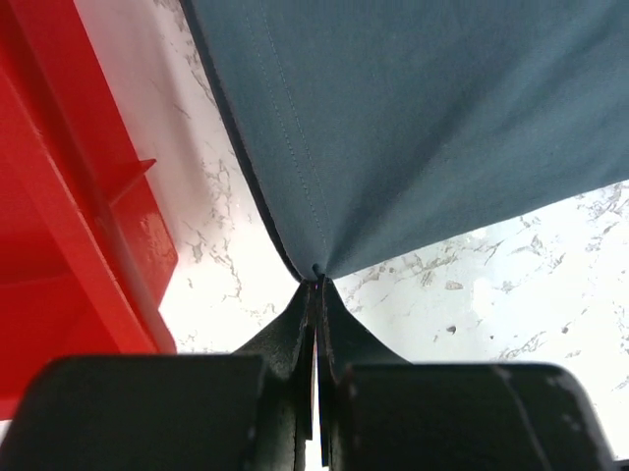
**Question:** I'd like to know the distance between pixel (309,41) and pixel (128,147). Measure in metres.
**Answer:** 0.089 m

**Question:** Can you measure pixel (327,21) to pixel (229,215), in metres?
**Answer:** It comes to 0.100 m.

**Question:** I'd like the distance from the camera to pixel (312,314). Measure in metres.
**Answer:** About 0.103 m from the camera.

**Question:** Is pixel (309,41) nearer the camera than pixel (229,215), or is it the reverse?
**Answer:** Pixel (309,41) is nearer.

